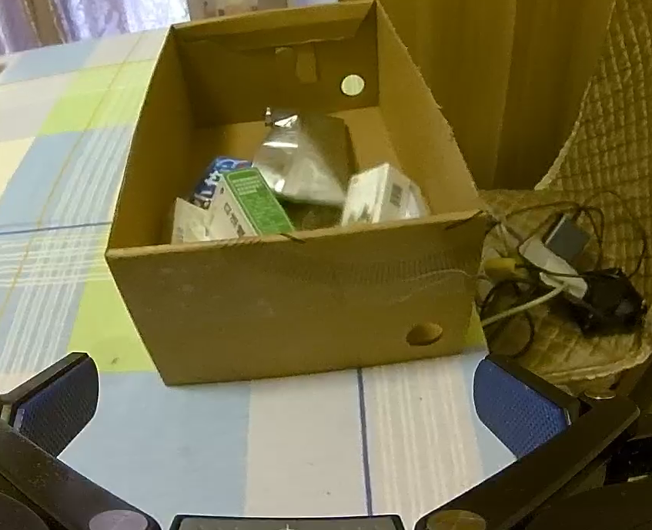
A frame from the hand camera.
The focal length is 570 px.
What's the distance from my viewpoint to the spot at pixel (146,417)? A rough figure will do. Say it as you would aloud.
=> Fifteen inches.
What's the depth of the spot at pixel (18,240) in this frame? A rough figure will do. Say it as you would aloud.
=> Twenty inches.
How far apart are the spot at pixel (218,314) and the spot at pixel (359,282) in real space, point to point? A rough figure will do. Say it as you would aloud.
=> Three inches.
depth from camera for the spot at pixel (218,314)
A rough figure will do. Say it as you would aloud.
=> Thirteen inches.
